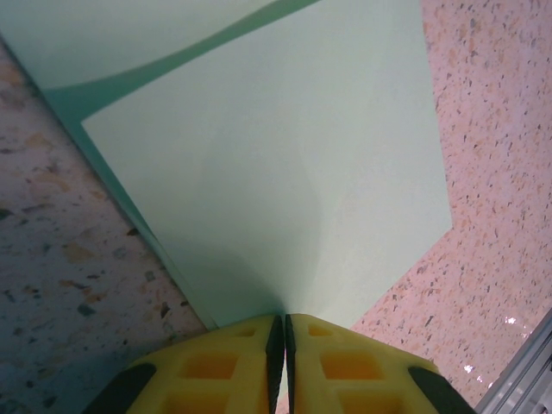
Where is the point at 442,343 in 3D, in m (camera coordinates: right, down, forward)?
(0.076, 0.063, 0.152)

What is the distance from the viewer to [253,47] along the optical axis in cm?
7.0

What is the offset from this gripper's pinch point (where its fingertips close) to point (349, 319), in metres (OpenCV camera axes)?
(0.023, 0.003, 0.017)

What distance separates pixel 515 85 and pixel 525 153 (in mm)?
36

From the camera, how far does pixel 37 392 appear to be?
0.208 feet

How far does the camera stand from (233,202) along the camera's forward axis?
0.08m

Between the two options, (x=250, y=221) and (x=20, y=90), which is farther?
(x=250, y=221)

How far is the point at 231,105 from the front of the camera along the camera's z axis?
0.07 meters

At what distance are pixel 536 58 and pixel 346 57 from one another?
0.349ft

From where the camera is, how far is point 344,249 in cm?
10.0

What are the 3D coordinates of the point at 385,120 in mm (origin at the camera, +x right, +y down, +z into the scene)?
(32, -25, 97)

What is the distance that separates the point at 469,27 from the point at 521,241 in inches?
4.74

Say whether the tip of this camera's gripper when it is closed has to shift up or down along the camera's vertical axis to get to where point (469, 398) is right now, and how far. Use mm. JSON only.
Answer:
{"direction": "down", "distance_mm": 73}

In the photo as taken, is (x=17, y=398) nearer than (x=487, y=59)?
Yes

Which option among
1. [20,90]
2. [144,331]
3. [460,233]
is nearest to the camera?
[20,90]

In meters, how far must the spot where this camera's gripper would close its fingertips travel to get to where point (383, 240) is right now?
0.04

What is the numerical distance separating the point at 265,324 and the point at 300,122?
49mm

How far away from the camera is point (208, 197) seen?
0.07m

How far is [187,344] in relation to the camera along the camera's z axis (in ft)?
0.23

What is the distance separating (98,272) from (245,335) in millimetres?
34

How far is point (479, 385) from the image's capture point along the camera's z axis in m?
0.19

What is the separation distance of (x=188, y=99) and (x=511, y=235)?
0.563 ft

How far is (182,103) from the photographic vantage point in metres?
0.07

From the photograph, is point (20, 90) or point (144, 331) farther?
point (144, 331)

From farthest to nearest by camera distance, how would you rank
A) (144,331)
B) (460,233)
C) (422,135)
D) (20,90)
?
(460,233)
(422,135)
(144,331)
(20,90)

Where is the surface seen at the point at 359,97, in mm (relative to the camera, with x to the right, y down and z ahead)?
(22, -29, 90)

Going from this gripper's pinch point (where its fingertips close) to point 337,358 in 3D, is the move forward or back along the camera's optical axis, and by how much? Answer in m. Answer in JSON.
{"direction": "back", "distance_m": 0.024}
